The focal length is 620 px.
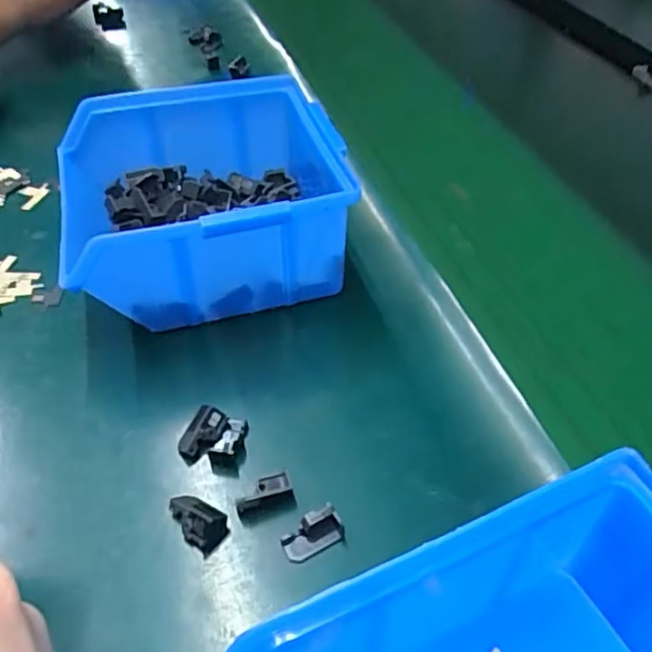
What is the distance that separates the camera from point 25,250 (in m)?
0.335

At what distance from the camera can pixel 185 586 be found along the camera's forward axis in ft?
0.696

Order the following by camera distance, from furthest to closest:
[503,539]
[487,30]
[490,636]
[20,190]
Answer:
[487,30] → [20,190] → [490,636] → [503,539]

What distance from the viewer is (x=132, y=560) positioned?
0.218 m

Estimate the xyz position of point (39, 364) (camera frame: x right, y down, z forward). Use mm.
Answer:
(-130, 18, 281)

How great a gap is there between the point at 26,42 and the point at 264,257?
1.248 ft

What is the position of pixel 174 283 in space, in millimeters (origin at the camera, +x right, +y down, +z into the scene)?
(-67, -19, 272)

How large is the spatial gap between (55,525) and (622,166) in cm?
58.3

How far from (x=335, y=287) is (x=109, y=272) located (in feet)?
0.354

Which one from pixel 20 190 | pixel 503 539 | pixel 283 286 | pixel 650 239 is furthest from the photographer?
pixel 650 239

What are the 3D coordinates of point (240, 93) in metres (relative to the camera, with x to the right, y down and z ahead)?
(-0.047, -0.127, 0.336)

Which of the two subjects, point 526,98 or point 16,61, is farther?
point 526,98

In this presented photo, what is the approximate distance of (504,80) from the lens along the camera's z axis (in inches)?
49.24

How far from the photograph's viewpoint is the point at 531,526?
0.551ft

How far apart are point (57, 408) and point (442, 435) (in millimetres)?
164

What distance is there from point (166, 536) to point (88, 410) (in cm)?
7.3

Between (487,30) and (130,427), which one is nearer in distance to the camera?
(130,427)

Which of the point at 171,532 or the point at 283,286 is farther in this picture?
the point at 283,286

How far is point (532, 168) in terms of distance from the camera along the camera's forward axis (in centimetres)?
61.7

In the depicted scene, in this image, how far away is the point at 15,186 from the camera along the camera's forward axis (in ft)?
1.227

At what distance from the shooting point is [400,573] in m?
0.153

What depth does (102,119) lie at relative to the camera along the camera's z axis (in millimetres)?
325

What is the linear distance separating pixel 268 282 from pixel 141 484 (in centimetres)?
10.5
